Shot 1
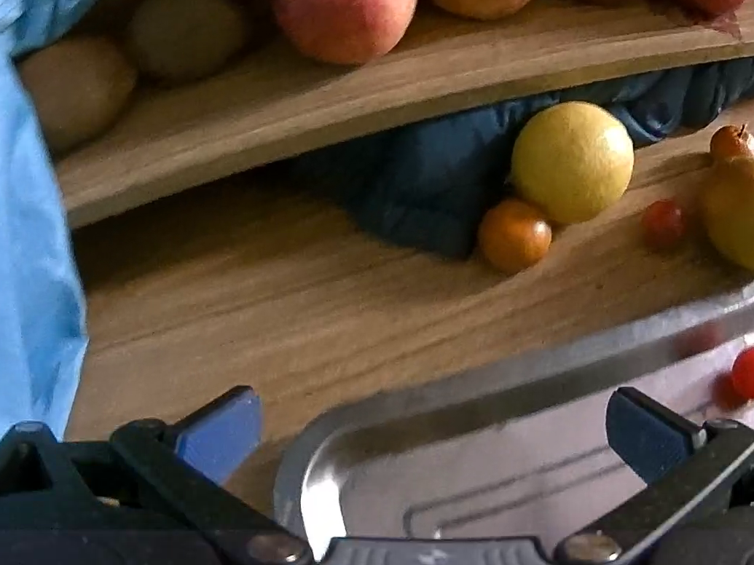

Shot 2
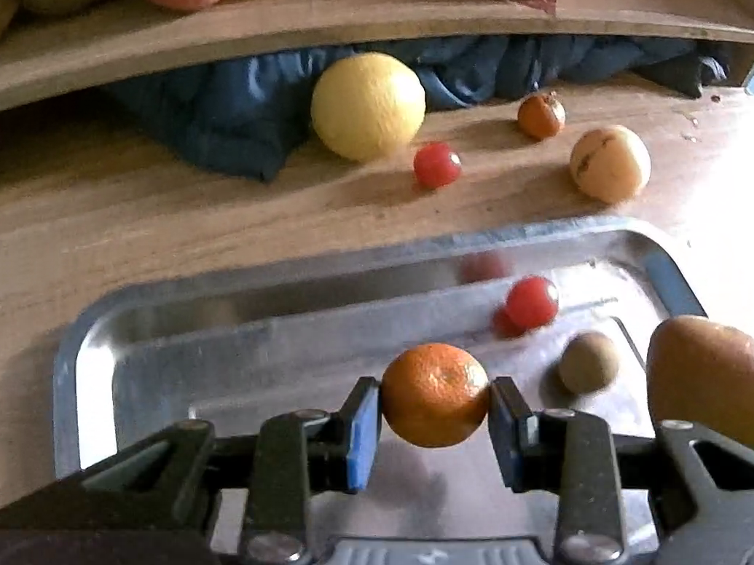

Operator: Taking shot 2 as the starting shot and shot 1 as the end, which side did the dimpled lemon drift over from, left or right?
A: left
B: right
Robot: A
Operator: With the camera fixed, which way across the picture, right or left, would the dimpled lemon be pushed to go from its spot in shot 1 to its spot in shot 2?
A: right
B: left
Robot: B
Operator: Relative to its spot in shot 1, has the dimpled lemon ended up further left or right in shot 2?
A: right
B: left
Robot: B
